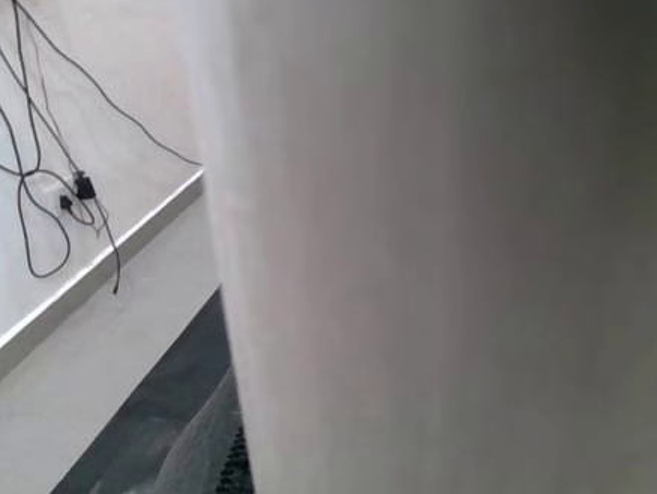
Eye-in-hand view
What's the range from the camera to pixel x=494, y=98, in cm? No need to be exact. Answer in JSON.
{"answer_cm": 4}
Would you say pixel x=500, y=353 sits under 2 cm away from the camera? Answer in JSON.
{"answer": false}
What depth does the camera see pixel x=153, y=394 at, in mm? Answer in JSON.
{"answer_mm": 290}
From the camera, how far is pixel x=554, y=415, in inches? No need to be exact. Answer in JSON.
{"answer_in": 2}
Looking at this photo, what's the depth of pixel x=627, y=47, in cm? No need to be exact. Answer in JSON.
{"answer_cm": 4}
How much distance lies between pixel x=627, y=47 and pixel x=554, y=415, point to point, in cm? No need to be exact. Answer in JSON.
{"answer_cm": 3}
